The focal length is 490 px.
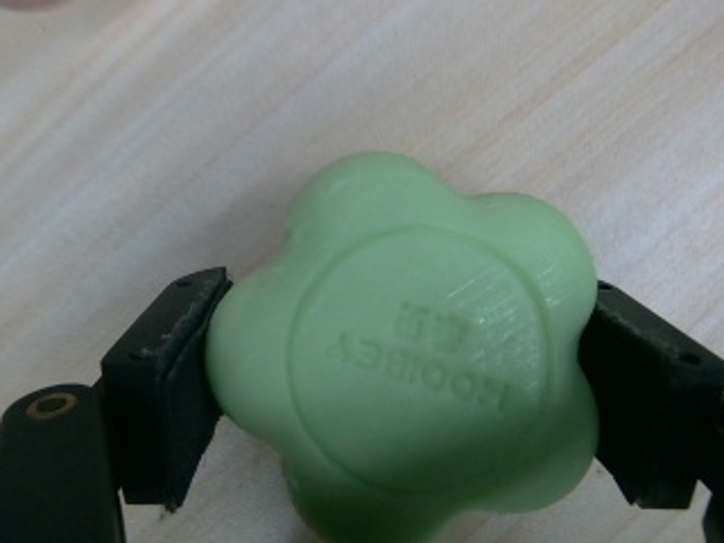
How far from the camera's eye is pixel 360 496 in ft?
0.243

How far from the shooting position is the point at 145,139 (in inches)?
4.46

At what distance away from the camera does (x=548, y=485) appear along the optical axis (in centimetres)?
7.6

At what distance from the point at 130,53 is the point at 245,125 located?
0.032m

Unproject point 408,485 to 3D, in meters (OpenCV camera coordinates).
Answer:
(0.007, 0.032, 0.073)

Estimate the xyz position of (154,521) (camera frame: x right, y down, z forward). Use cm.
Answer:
(-4.9, 5.9, 11.3)

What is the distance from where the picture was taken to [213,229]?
0.374ft

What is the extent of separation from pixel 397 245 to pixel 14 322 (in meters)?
0.098

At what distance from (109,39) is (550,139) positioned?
0.349 feet

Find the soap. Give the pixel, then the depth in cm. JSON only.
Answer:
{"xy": [401, 363], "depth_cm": 7.1}

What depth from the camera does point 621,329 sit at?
3.05 inches

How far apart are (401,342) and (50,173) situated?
9.5 cm

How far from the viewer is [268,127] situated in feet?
0.375

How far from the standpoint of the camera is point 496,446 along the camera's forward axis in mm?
73

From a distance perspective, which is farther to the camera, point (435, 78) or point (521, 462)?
point (435, 78)

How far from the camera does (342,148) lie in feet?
0.377

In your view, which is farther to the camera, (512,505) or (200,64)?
(200,64)
